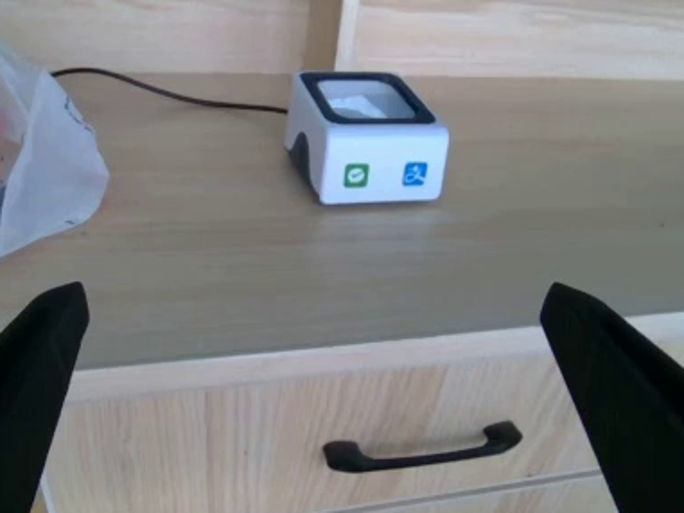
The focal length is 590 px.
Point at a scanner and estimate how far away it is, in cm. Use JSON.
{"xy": [365, 137], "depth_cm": 39.7}
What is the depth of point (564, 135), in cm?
59.3
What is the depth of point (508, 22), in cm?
70.2
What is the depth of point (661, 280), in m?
0.37
